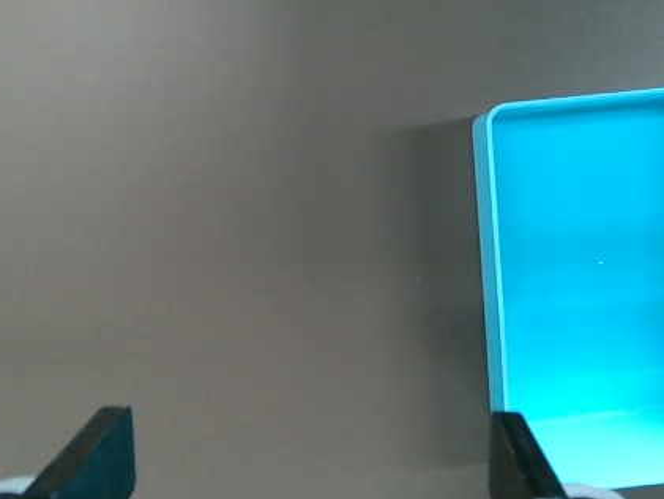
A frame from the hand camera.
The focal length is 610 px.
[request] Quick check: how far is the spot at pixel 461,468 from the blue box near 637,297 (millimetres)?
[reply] 236 mm
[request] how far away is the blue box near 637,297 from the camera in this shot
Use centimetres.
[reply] 56.6 cm
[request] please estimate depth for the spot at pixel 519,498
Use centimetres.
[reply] 12.2 cm
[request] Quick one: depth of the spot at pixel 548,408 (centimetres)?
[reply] 59.1 cm
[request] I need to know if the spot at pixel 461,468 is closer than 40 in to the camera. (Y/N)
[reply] Y
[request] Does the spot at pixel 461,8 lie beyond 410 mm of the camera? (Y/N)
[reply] Y
